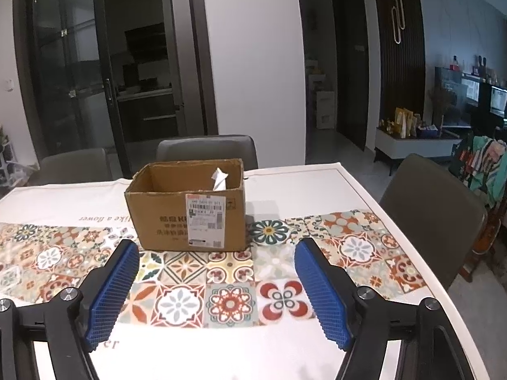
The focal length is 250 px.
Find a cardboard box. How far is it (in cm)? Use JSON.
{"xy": [176, 212], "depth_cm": 47.7}
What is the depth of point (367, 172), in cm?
222.2
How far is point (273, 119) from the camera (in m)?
1.595
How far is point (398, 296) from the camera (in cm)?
32.7
